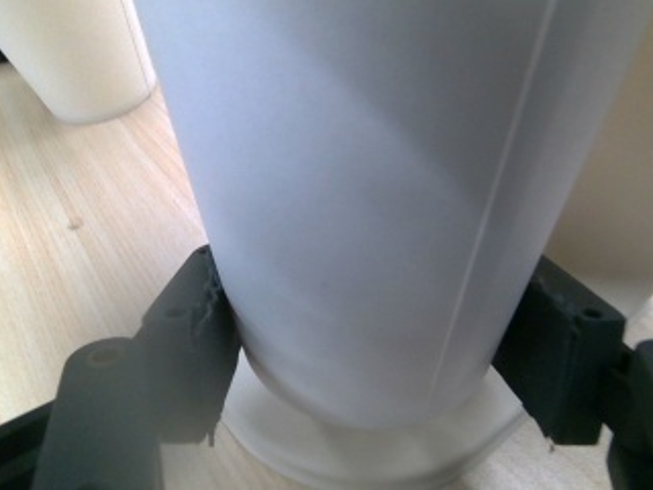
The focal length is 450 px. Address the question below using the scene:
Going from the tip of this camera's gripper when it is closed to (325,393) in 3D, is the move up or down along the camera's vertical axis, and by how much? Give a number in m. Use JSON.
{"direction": "down", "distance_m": 0.018}

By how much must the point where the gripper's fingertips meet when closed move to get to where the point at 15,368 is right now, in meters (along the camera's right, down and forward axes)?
(-0.105, 0.032, 0.024)

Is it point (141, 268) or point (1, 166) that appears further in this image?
point (1, 166)

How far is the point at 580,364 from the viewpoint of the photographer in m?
0.069

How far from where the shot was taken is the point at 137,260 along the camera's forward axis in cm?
16.0

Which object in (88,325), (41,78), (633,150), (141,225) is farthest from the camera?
(41,78)

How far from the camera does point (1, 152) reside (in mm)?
203

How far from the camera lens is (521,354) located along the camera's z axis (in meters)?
0.081

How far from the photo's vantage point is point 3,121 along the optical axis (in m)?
0.217

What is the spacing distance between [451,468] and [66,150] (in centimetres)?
20.2

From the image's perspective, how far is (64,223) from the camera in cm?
17.3

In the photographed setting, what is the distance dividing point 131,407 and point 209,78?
0.132 ft

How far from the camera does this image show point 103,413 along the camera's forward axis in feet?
0.174

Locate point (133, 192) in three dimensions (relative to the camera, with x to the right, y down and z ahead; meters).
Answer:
(-0.080, -0.022, 0.182)

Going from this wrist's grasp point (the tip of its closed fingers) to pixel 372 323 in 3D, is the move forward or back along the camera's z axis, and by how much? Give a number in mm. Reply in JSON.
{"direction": "back", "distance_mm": 53}

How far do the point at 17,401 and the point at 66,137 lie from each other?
12.8 centimetres

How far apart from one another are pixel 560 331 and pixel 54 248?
17.0 cm

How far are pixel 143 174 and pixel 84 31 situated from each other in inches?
2.44

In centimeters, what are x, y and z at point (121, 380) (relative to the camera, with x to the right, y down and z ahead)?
(-2.7, 1.8, 5.8)

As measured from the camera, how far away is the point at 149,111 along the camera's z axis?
21.6 cm

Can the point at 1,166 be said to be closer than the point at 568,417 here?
No

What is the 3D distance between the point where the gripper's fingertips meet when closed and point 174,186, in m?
0.104

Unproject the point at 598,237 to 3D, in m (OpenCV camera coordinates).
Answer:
(0.072, -0.002, 0.118)

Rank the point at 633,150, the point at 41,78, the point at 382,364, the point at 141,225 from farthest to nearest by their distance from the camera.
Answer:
the point at 41,78
the point at 141,225
the point at 633,150
the point at 382,364

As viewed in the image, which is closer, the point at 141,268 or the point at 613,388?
the point at 613,388

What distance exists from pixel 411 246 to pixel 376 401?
35 mm

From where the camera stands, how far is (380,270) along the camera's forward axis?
5.2 cm
